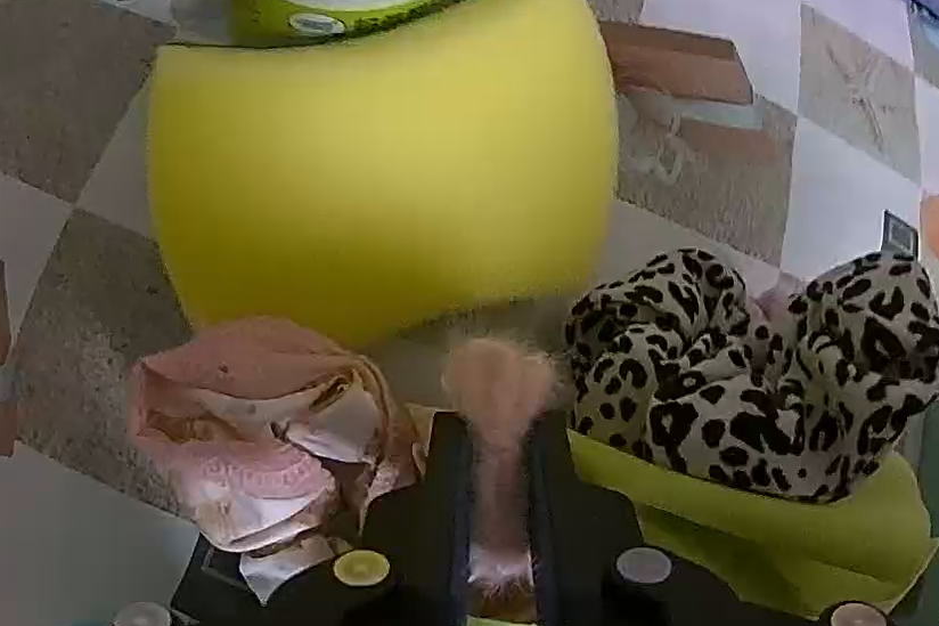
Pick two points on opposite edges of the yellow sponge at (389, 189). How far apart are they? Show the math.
Actual span ≈ 5.7 cm
Edges: (358, 38), (418, 323)
Span in the image = √((418 - 358)² + (323 - 38)²) = 291 px
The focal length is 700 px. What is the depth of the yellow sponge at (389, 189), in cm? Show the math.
Distance = focal length · actual span / span in the image = 700 · 5.7 / 291 = 13.7 cm
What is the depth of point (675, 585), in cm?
7.4
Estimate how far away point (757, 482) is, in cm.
12.1
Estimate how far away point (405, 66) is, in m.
0.127
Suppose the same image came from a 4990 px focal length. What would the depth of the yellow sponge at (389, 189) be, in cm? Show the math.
Distance = focal length · actual span / span in the image = 4990 · 5.7 / 291 = 97.7 cm
